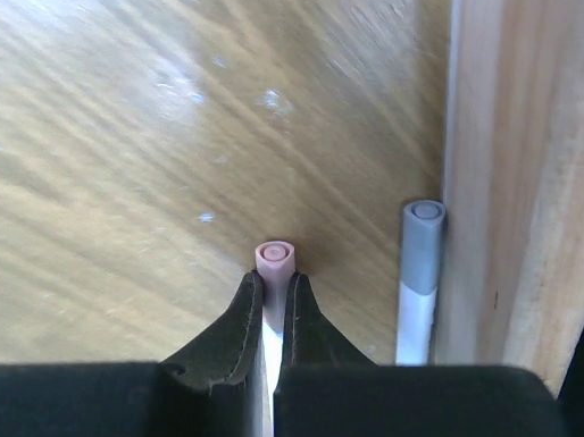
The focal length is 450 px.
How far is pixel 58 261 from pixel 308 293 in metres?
0.087

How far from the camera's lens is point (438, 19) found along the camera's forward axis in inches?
4.16

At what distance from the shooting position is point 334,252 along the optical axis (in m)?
0.150

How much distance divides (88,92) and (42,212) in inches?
1.76

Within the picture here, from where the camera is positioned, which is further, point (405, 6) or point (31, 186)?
point (31, 186)

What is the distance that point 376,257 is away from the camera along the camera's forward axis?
0.152m

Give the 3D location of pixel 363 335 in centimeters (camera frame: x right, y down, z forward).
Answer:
(2.8, 4.7, 17.8)

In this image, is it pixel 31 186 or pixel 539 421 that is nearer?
pixel 539 421

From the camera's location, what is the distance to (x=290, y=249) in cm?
14.1

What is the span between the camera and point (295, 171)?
131mm

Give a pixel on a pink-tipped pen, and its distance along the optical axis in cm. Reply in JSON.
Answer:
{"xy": [274, 254], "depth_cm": 14.0}

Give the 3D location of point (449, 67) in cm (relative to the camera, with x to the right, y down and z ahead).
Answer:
(3.9, -3.8, 11.1)

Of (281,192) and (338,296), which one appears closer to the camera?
(281,192)

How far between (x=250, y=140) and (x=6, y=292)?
10.7cm

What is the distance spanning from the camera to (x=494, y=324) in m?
0.106

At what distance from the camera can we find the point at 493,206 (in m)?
0.096

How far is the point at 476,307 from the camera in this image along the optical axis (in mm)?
117

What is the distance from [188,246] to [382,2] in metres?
0.092
